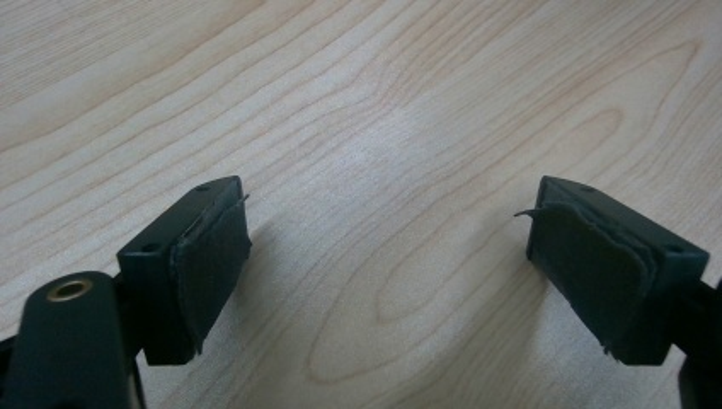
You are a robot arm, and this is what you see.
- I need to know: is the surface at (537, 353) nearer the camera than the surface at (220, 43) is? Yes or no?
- Yes
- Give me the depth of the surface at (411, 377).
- 9.0 cm
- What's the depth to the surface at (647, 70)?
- 13.2 cm
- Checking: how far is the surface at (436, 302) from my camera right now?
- 9.8 cm
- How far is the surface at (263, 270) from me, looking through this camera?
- 10.1 cm
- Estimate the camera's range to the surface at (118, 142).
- 11.7 cm
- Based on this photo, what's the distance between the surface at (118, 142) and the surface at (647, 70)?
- 18.4 cm
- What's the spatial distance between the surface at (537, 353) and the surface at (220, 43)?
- 14.3 cm
